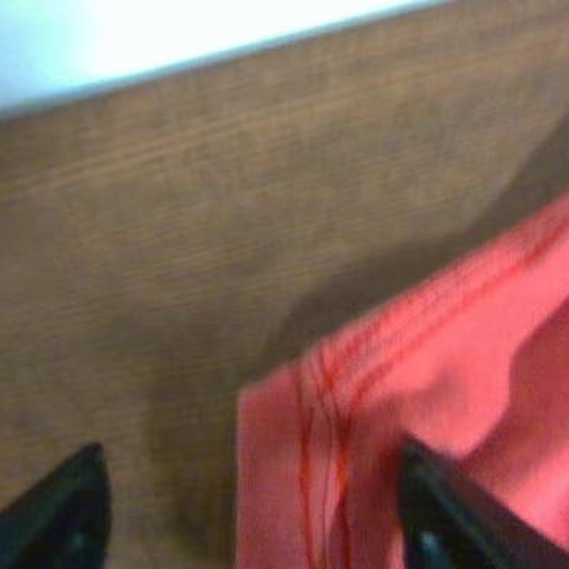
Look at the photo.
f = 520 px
Quick one: is the red fabric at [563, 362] leftward of the tool tip? True or false?
False.
how far away is the red fabric from the camera in this shot
Depth: 9.4 cm.
